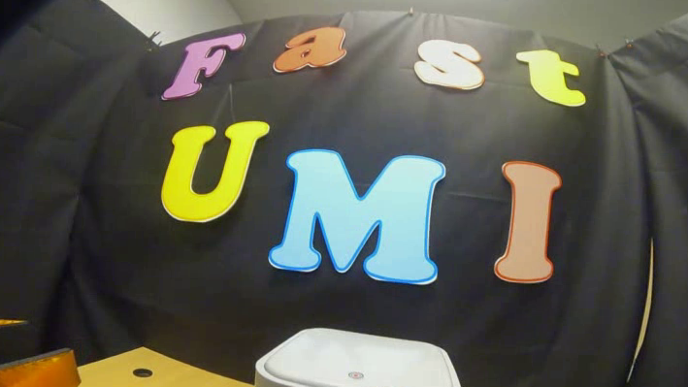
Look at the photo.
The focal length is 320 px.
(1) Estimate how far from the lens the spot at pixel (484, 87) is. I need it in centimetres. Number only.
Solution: 69.4
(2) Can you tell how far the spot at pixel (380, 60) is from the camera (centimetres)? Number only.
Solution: 77.0
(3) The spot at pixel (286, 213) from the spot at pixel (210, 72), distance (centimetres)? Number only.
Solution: 63.5
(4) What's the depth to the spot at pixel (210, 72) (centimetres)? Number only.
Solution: 86.9
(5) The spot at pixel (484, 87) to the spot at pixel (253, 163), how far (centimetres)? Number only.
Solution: 60.1
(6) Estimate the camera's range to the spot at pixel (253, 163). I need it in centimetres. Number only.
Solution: 71.9
